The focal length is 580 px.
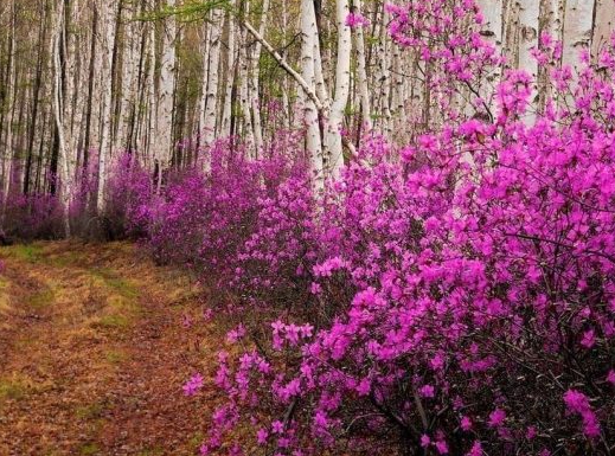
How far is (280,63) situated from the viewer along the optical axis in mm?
6996

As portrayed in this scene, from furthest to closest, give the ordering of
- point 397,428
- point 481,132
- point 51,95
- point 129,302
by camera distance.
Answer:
point 51,95
point 129,302
point 397,428
point 481,132

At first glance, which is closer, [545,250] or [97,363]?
[545,250]

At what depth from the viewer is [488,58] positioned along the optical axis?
4.32 meters

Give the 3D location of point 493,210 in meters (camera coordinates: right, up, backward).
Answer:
(0.85, 0.08, -2.67)

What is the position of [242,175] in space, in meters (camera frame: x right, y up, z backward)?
(-1.21, 0.97, -10.71)

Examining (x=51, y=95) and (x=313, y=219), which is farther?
(x=51, y=95)

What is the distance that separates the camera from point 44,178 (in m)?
27.6

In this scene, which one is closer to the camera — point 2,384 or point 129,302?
point 2,384

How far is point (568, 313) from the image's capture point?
266 centimetres

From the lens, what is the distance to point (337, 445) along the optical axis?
12.8 ft

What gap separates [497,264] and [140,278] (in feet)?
30.4

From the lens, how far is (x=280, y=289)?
650cm

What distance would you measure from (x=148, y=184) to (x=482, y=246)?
1238 cm

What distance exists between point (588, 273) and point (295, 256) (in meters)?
3.75

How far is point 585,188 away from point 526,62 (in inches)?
119

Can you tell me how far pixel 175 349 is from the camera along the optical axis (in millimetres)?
7343

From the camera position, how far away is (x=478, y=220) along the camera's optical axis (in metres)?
2.73

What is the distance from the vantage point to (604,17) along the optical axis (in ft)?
18.7

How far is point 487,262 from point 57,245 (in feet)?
46.4

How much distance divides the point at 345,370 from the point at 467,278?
1.14 metres

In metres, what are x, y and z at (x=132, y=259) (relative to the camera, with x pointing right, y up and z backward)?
(-3.73, -0.68, -12.37)

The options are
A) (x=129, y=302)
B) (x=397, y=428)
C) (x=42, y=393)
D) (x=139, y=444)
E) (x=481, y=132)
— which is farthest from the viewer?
(x=129, y=302)
